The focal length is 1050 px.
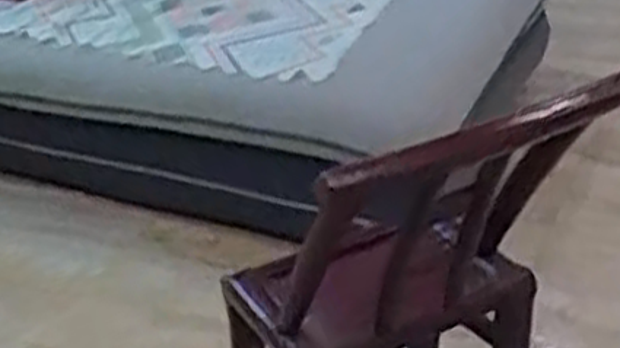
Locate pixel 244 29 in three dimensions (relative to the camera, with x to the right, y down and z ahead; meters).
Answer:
(-0.129, -0.280, 2.065)

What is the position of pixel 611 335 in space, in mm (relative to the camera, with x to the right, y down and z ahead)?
(539, 290, 1901)

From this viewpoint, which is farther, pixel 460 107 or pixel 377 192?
pixel 460 107

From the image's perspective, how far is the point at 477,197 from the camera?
4.480ft

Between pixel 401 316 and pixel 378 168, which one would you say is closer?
pixel 378 168

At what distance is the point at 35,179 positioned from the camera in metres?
2.286

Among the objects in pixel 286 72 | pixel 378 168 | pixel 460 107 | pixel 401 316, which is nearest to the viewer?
pixel 378 168

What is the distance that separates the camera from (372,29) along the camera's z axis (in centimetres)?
209.6

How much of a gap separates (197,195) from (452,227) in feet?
3.049

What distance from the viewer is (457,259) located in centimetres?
146.0

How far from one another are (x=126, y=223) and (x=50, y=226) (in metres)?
0.182

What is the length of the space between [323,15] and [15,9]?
610 millimetres

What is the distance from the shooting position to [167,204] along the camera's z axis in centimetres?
221.7

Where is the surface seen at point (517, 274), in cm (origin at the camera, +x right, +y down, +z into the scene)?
(29.8, 14.6, 153.0)

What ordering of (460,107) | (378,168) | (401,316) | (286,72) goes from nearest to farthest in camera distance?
1. (378,168)
2. (401,316)
3. (286,72)
4. (460,107)

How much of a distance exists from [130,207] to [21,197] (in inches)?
10.09

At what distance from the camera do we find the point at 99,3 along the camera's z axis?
2179mm

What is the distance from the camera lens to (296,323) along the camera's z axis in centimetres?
149.4

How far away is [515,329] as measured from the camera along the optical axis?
1.574 metres

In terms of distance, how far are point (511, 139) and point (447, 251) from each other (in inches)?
10.75

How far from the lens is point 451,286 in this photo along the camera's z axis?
147.4 cm

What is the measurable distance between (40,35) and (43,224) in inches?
16.47

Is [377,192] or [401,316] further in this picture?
[401,316]
